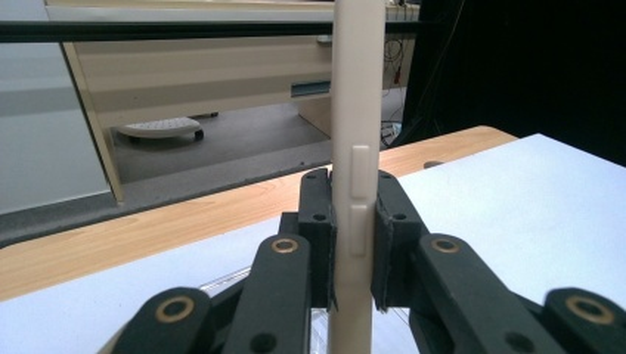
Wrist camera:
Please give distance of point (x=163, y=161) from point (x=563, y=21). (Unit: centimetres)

175.2 centimetres.

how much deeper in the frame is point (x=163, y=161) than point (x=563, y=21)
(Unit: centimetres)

48.9 centimetres.

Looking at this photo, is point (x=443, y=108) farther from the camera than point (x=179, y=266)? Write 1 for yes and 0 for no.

1

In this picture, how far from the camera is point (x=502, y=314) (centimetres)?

5.2 centimetres.

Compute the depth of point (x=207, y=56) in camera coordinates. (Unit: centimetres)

121.2 centimetres.

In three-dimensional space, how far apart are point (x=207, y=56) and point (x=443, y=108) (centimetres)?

106.0 centimetres.

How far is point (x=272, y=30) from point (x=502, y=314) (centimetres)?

103.7 centimetres.

